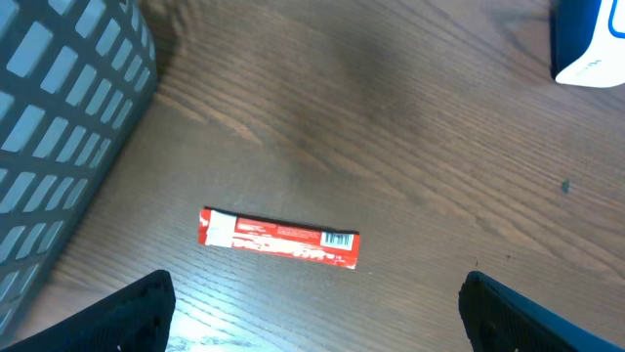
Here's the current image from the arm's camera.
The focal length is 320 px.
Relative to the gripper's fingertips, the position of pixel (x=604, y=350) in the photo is lower.
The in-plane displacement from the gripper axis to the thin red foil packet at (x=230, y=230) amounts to 8.2 cm left and 11.2 cm down.
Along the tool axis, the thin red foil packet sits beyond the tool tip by 18.6 cm.
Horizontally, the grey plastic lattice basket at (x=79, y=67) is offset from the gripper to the left.
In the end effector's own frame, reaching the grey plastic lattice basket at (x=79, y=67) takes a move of 14.6 cm left, 4.7 cm up and 13.3 cm forward.
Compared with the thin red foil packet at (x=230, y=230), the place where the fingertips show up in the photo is lower.
